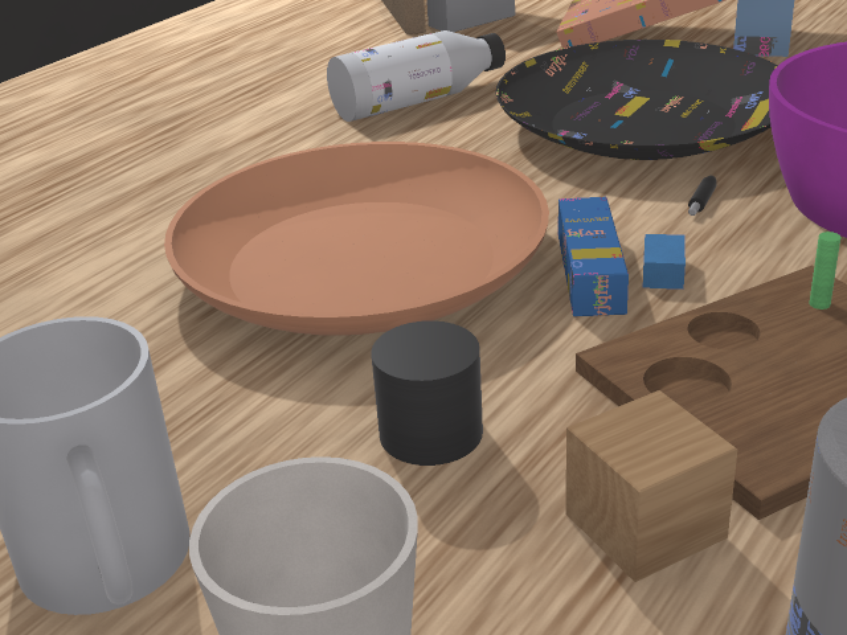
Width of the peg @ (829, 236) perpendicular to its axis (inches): 0.4 in
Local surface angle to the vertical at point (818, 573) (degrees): 0°
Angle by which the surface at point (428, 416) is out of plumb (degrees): 0°
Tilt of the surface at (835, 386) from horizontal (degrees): 0°
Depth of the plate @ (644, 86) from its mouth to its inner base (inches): 1.1 in
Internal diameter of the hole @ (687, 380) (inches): 1.7 in
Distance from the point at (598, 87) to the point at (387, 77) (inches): 7.0 in
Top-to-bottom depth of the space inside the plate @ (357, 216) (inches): 1.2 in
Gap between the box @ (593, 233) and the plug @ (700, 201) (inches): 2.3 in
